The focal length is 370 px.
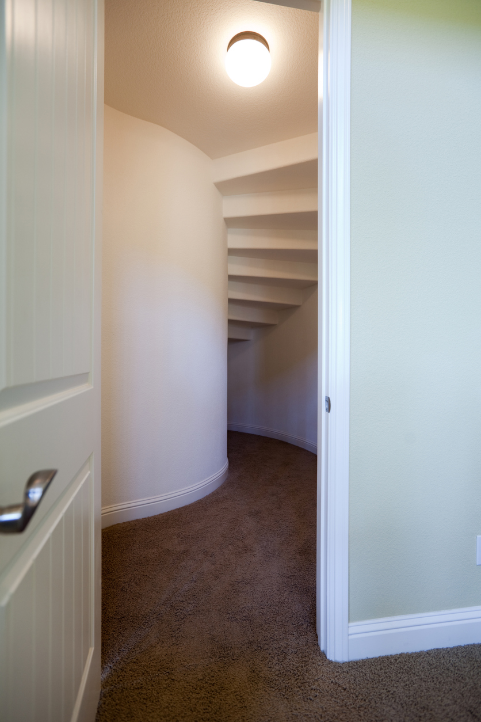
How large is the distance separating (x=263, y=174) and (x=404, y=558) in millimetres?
2548

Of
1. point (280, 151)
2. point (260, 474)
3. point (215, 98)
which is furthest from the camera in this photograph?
point (260, 474)

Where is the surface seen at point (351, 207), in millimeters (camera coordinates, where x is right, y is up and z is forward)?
(385, 533, 1278)

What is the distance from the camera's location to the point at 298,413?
461 cm

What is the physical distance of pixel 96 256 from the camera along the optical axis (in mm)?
1055

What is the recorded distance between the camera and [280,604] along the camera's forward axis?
1.58m

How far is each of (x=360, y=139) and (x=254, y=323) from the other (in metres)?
3.79

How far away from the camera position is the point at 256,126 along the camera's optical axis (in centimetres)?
245

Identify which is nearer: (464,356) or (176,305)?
(464,356)

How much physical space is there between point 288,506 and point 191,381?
1.16m

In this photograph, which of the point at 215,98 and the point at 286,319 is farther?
the point at 286,319

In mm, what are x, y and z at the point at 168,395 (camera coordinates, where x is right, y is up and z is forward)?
(-494, -236, 2535)

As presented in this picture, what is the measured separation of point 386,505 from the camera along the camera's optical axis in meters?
1.32

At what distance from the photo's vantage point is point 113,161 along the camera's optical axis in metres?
2.27

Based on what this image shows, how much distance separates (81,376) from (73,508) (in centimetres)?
31

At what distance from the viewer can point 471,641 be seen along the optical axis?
4.48ft

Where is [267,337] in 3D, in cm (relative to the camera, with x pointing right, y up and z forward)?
(39, 34, 525)

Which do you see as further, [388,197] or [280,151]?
[280,151]

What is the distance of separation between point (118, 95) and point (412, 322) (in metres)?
2.13

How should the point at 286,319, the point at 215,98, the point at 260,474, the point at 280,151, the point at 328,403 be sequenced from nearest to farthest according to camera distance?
1. the point at 328,403
2. the point at 215,98
3. the point at 280,151
4. the point at 260,474
5. the point at 286,319

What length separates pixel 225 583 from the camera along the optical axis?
173 centimetres

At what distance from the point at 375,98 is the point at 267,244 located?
2152mm

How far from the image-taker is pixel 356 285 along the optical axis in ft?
4.23
